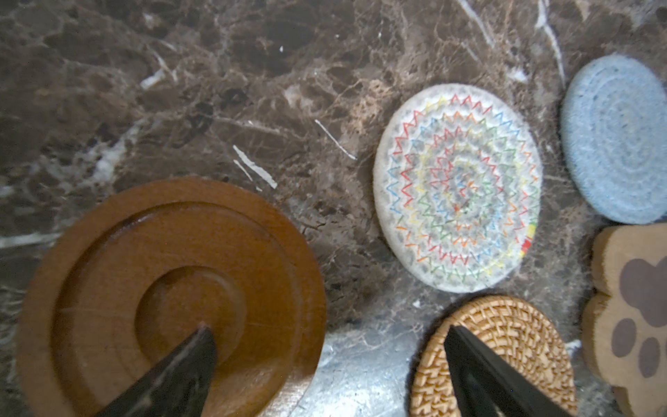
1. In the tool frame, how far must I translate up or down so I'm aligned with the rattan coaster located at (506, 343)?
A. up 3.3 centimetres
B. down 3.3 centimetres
B. down 3.3 centimetres
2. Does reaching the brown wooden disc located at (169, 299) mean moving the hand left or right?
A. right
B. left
B. left
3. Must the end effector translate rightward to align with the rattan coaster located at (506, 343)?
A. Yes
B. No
A. Yes
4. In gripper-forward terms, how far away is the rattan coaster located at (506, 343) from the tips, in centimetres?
2.2 centimetres
